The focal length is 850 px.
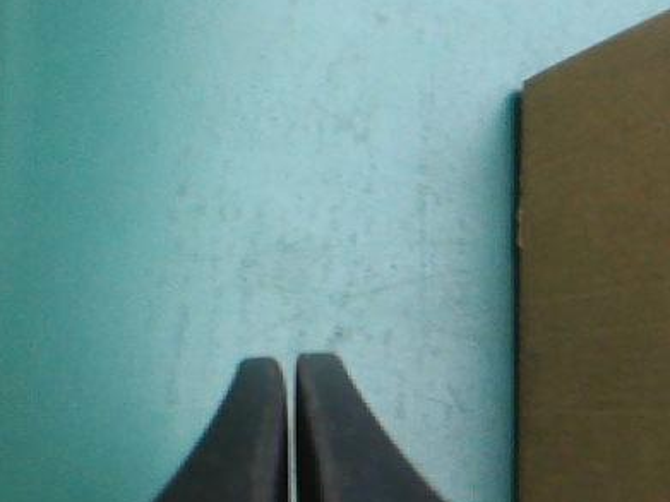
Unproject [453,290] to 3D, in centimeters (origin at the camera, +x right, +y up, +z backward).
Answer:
(4.4, -1.4, -32.1)

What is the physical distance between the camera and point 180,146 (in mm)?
308

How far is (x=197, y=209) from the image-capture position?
0.30 metres

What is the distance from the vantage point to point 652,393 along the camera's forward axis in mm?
260

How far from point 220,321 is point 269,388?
0.639ft

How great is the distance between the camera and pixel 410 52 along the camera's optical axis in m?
0.34

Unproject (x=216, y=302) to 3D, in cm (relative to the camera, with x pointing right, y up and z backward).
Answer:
(-4.2, -1.8, -29.9)

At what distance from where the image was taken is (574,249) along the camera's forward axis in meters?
0.30

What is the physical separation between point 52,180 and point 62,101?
3.1 centimetres

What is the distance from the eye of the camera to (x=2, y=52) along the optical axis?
30.2cm

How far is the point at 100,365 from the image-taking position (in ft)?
0.93

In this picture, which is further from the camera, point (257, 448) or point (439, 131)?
point (439, 131)

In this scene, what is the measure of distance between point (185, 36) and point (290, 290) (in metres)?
0.11

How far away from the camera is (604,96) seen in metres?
0.30

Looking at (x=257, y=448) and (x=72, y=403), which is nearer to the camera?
(x=257, y=448)

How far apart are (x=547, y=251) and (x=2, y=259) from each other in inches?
7.57

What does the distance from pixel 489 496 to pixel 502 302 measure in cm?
6.9

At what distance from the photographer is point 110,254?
293 millimetres

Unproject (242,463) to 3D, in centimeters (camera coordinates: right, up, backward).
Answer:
(-1.0, -2.2, -8.9)

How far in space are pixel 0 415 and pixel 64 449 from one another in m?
0.02
